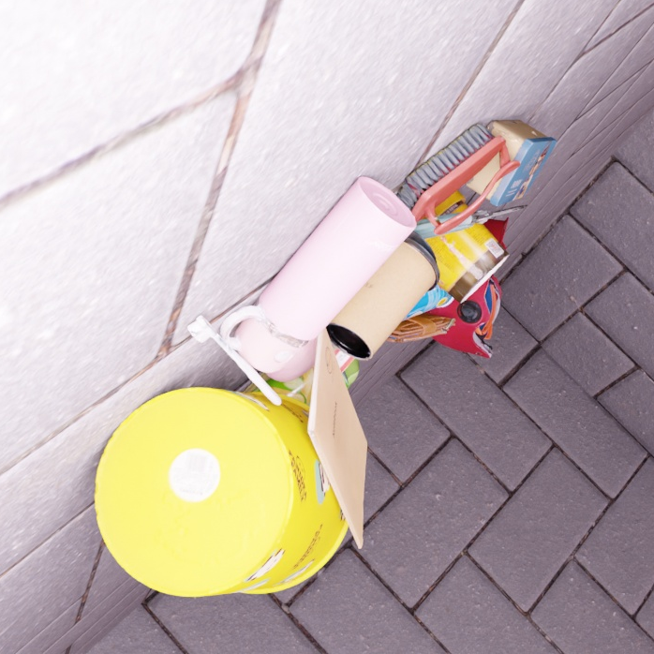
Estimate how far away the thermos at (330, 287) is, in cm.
76.5
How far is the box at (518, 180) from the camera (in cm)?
104.0
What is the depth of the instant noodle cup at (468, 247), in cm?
115.0
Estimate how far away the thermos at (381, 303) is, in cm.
94.6
